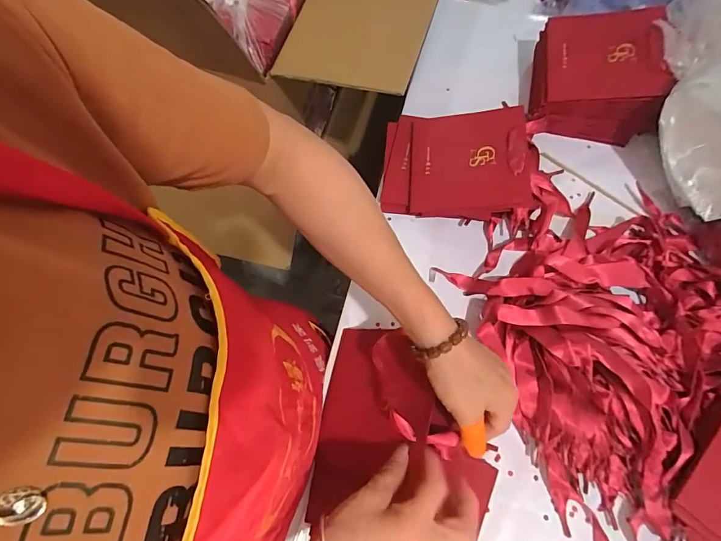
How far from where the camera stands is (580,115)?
53.3 centimetres

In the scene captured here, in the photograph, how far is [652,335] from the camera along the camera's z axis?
16.53 inches

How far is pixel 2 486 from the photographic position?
0.404 ft

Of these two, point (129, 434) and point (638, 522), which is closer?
point (129, 434)

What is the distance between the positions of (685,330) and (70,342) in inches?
21.78

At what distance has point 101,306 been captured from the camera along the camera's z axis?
145 millimetres

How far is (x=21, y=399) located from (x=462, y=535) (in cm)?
28.7

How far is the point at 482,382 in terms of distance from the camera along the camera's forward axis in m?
0.30

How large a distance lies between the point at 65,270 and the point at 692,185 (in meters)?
0.60

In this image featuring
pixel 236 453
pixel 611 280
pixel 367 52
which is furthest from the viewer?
pixel 367 52

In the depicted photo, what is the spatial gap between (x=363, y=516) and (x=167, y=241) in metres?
0.23

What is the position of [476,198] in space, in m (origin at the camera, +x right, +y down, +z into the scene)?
(0.139, -0.086, 0.474)

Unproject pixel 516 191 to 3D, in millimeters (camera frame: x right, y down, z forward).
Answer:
(185, -94, 471)

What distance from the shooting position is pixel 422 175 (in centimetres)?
51.1

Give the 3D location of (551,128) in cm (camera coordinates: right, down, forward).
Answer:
(26.8, -20.0, 55.7)

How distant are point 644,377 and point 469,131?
0.34 meters

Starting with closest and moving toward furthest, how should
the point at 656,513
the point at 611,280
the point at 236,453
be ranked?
the point at 236,453, the point at 656,513, the point at 611,280

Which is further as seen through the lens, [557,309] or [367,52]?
[367,52]

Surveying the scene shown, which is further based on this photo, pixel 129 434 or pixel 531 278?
pixel 531 278

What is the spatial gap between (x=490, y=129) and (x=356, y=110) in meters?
0.35

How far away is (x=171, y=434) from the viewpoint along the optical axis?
15.8 cm

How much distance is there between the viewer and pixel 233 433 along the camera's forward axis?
0.644 ft

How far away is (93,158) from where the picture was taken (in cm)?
17.1
